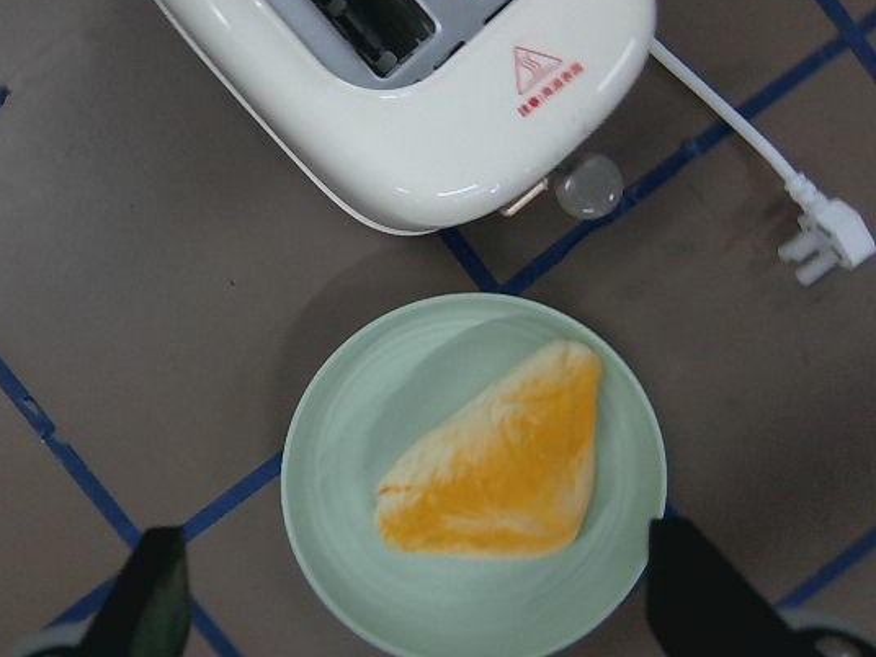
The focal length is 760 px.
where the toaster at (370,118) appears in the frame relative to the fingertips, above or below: above
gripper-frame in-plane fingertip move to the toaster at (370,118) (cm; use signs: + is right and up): (-0.8, 9.5)
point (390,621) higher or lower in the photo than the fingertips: lower
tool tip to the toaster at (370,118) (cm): 13.6
